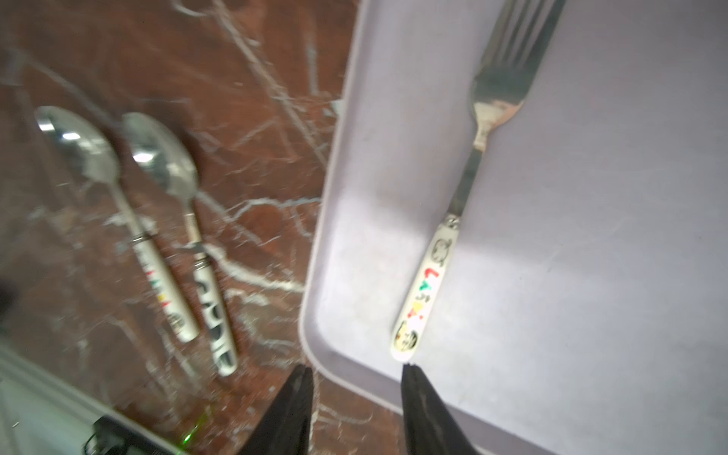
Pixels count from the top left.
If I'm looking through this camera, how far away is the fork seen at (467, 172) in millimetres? ~125 mm
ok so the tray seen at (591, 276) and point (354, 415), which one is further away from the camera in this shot point (354, 415)
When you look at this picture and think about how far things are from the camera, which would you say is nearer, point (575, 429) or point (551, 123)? point (551, 123)
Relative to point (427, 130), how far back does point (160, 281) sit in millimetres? ~74 mm
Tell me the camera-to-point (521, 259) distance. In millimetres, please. ~128 mm
